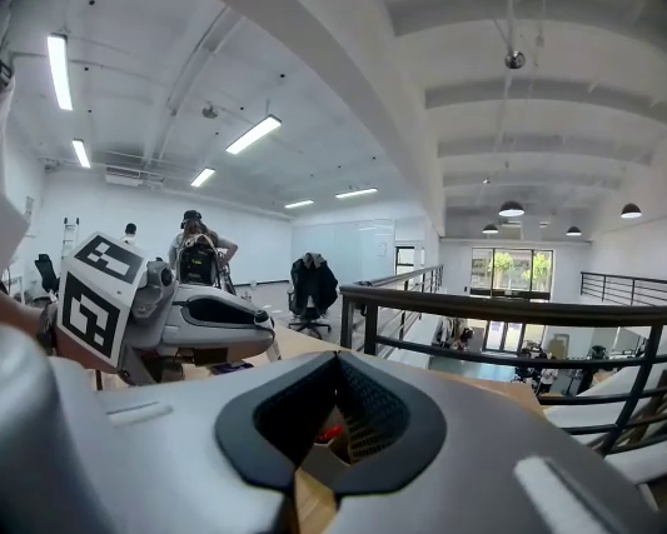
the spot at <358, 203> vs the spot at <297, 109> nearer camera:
The spot at <297, 109>
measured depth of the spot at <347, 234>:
5.86 metres
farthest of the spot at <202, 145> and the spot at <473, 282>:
The spot at <473, 282>
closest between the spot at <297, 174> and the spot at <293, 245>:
The spot at <297, 174>
